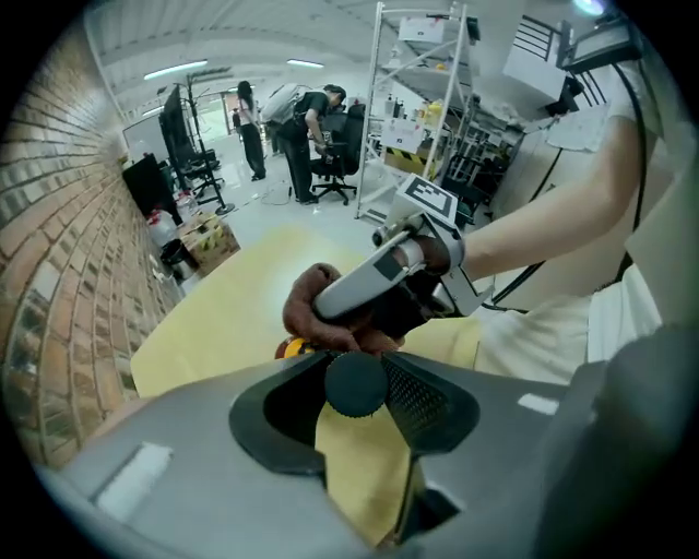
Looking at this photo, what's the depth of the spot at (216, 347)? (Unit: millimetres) The camera is 246 millimetres from the spot at (216, 347).
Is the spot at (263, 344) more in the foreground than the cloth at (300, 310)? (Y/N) N.
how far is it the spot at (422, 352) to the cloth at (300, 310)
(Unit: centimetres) Close to 25.2 centimetres.
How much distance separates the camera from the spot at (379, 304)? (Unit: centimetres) That's 16.4 centimetres.
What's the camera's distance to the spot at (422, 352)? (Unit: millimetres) Around 271 millimetres.
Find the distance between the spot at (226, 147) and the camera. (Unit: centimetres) 309.2 centimetres.
